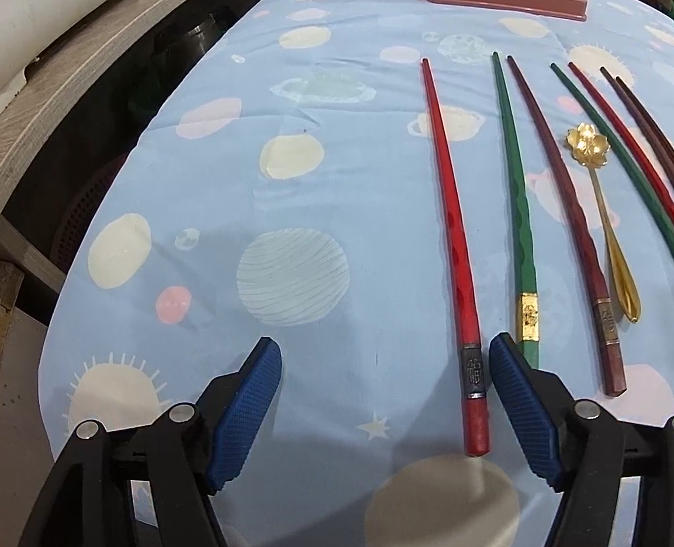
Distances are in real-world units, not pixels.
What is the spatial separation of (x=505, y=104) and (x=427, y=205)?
0.10m

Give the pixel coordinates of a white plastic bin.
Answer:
[2, 10]

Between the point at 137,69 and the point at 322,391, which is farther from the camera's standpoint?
the point at 137,69

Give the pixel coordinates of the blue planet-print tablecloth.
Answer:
[288, 168]

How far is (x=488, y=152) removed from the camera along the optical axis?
167 mm

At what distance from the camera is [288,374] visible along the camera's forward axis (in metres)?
0.13

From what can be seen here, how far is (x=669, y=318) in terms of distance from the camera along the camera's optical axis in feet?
0.35

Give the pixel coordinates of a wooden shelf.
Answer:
[89,68]

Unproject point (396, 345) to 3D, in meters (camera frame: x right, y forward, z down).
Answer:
(0.021, 0.128, 0.026)

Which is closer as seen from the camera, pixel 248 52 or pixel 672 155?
pixel 672 155

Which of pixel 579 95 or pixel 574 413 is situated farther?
pixel 579 95

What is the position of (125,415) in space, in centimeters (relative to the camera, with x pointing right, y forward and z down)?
(-9.2, 12.7, 6.2)

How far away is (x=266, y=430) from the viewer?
0.12m

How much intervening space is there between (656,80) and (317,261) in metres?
0.33

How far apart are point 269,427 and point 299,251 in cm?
7.4

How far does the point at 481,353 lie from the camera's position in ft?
0.40

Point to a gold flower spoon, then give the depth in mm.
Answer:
(604,214), 139 mm

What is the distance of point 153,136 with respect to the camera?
219 mm

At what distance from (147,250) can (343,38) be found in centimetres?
22.1

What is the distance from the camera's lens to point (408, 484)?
0.341 feet

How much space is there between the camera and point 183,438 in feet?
0.24
